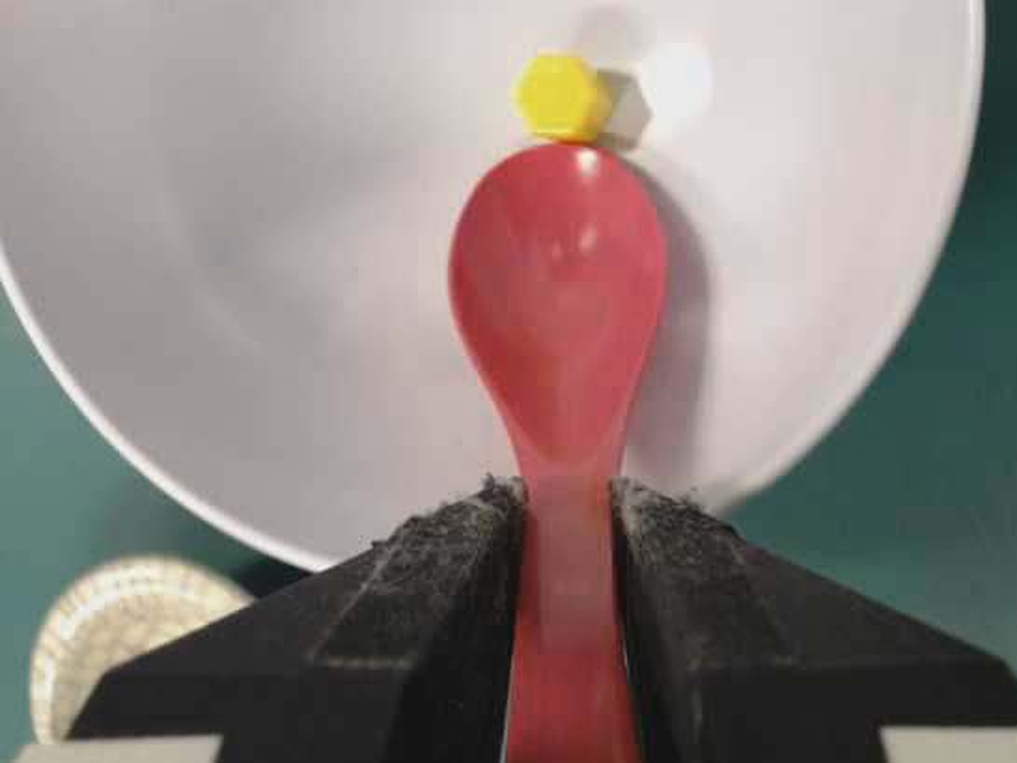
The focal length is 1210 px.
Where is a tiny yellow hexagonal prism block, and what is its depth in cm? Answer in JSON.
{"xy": [562, 96], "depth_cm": 21.6}
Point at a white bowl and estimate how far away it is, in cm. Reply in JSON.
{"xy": [245, 280], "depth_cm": 22.4}
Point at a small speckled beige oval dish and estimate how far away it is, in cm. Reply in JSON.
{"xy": [112, 622], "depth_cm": 24.8}
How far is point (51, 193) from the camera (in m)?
0.196
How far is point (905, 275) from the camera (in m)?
0.169
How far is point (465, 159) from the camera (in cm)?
23.6
